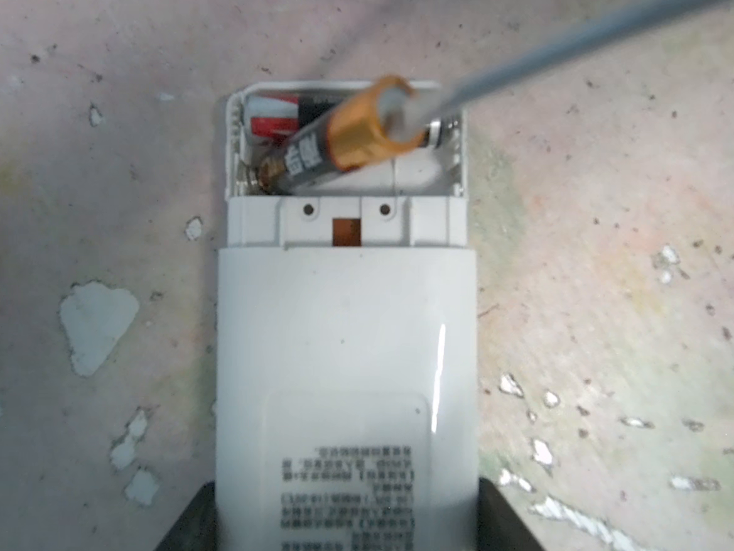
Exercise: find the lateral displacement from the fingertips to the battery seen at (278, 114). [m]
Left 0.014 m
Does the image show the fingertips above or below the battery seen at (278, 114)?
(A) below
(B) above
A
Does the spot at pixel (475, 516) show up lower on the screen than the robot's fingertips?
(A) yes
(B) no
A
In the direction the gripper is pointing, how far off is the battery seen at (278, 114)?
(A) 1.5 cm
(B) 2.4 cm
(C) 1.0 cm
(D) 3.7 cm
D
